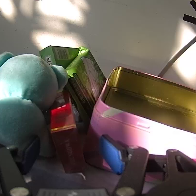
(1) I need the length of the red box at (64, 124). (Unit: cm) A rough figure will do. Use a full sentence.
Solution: Tip to tip, the red box at (64, 124) measures about 8 cm.
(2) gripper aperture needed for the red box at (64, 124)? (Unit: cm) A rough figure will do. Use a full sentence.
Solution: The red box at (64, 124) has a width of 2 cm.
